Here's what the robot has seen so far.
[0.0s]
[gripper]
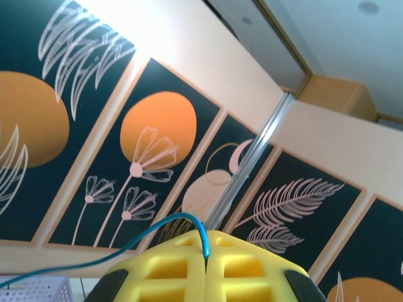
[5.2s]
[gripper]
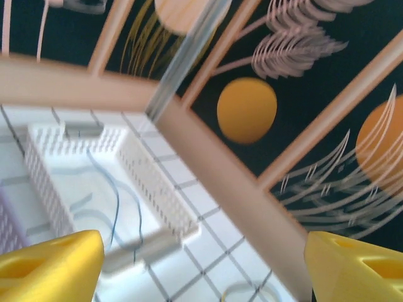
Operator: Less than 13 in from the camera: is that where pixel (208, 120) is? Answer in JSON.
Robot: {"estimate": false}
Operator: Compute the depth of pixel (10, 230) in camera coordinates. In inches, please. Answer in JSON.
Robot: {"estimate_in": 11.7}
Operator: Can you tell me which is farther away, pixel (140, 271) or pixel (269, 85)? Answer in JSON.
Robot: {"estimate": "pixel (269, 85)"}
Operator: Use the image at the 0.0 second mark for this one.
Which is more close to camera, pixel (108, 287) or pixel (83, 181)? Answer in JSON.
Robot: {"estimate": "pixel (108, 287)"}
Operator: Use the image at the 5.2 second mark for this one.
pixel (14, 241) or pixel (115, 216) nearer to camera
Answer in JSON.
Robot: {"estimate": "pixel (14, 241)"}
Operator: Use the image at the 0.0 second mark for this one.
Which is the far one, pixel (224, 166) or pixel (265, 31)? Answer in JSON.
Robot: {"estimate": "pixel (265, 31)"}
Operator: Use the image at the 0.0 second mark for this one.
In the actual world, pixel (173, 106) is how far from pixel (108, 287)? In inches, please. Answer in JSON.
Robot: {"estimate_in": 28.7}
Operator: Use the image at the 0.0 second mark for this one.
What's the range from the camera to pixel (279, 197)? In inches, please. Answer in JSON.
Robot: {"estimate_in": 36.3}
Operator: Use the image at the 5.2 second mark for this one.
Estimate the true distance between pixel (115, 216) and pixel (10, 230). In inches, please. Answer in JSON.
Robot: {"estimate_in": 7.3}
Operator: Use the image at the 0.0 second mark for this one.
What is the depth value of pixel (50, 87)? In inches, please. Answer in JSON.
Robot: {"estimate_in": 22.2}
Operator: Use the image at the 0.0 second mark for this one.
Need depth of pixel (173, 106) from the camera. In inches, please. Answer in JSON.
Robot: {"estimate_in": 30.0}
